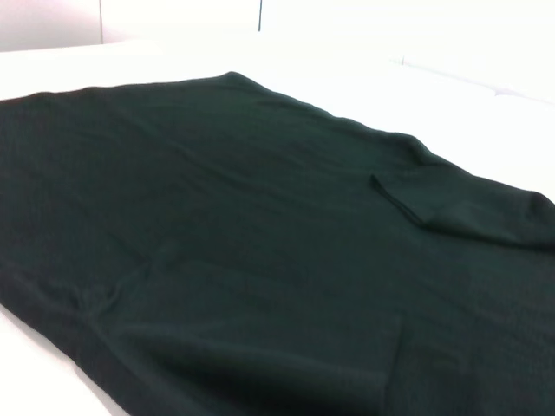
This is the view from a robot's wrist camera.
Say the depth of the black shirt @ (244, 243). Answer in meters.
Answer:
~0.408 m
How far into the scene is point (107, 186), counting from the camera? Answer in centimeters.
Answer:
~46.7 cm
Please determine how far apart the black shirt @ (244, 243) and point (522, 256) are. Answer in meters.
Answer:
~0.224 m
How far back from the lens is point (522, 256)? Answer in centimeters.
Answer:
~42.8 cm
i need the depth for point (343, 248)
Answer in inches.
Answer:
~16.4 in
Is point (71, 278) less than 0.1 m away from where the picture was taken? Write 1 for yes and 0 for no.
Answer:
0
